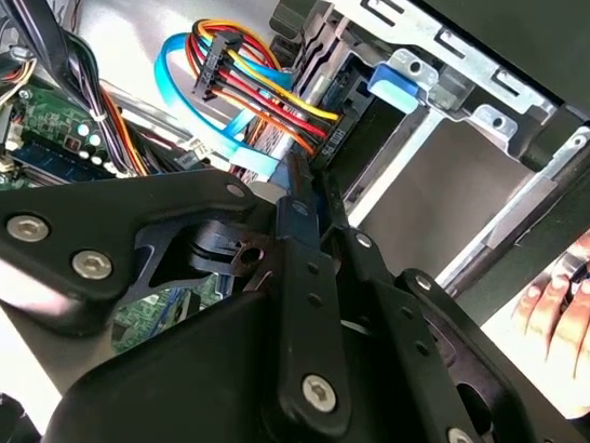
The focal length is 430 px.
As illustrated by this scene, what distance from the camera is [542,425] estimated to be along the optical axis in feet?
0.283

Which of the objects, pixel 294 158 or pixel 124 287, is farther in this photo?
pixel 294 158

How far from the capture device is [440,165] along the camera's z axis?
245 millimetres

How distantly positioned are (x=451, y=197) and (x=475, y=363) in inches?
5.25

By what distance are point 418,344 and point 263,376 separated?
3.4 centimetres

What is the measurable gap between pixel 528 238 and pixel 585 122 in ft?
0.136

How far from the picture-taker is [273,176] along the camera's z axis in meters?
0.160

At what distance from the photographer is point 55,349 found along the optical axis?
6.4 centimetres

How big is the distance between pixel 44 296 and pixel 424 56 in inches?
4.90

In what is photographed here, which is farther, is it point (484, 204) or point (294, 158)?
point (484, 204)

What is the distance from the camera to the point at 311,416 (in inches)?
2.41

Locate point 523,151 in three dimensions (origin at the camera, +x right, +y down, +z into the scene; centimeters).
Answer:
(7.6, -2.3, 14.5)

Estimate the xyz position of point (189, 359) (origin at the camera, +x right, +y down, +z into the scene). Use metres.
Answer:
(-0.017, 0.022, 0.068)

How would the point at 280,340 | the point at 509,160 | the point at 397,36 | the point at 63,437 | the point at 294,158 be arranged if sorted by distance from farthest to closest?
the point at 509,160, the point at 294,158, the point at 397,36, the point at 280,340, the point at 63,437

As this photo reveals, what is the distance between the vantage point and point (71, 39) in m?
0.208

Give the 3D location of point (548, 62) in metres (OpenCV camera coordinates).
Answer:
(0.072, -0.045, 0.123)

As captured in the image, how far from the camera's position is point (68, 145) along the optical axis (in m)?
0.286

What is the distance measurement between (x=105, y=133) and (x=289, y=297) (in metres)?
0.194

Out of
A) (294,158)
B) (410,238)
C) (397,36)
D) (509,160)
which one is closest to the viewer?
(397,36)

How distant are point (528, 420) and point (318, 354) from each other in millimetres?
47

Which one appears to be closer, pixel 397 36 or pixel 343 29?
pixel 397 36

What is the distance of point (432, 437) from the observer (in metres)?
0.066

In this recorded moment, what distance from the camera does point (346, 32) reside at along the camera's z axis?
0.162 meters
